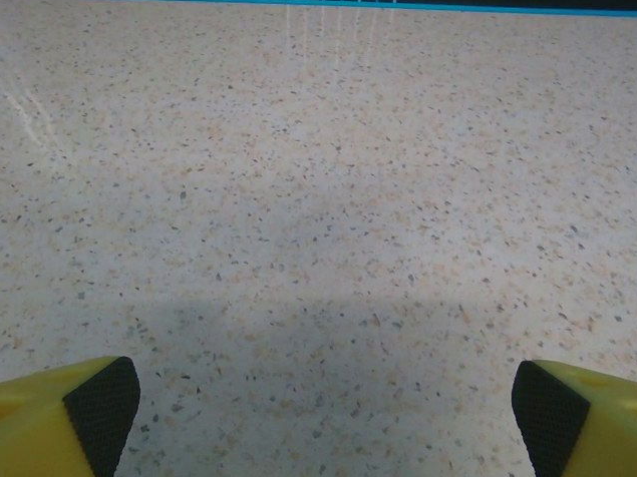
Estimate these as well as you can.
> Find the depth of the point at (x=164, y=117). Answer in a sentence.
Looking through the camera, the point at (x=164, y=117) is about 253mm away.
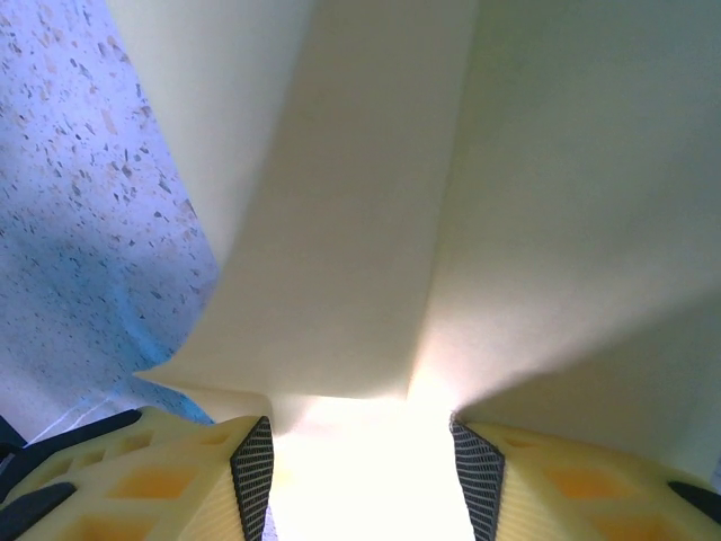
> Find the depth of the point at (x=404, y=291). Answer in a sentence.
Looking through the camera, the point at (x=404, y=291) is about 78mm away.
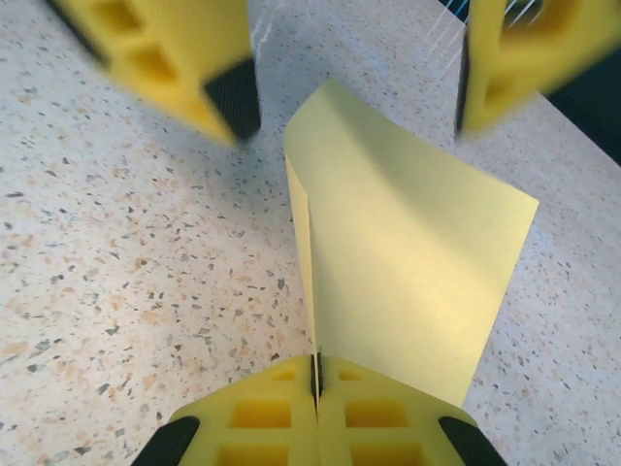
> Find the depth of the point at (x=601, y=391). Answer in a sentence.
Looking through the camera, the point at (x=601, y=391) is about 192mm away.
